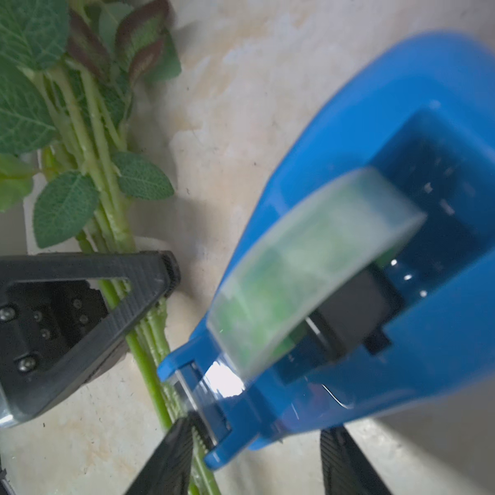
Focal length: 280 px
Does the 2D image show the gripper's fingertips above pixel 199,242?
no

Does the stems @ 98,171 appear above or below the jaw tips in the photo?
above

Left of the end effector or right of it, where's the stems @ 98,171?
left

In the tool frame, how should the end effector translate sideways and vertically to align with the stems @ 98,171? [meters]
0.071 left and 0.064 up

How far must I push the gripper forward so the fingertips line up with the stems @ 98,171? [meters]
0.060

